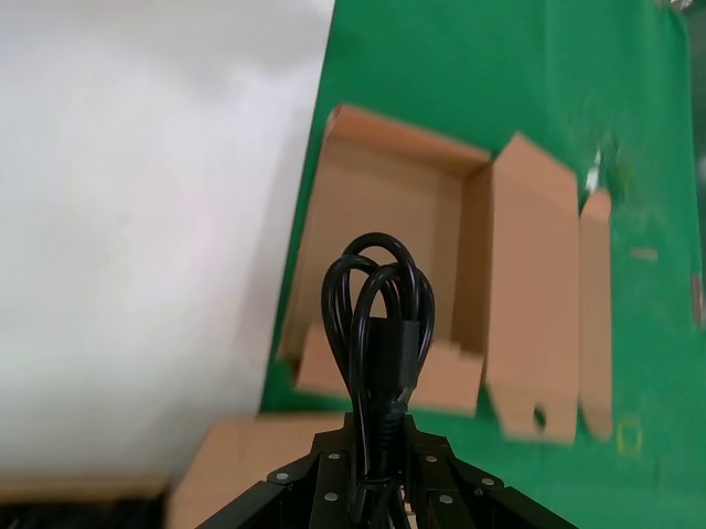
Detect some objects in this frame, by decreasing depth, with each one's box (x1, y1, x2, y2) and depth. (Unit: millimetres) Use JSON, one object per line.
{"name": "brown cardboard box", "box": [281, 106, 490, 414], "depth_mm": 468}
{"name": "open cardboard box", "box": [280, 106, 579, 443], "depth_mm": 442}
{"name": "brown cardboard box", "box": [168, 414, 343, 529], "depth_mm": 326}
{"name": "open cardboard box", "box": [0, 474, 169, 529], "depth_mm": 266}

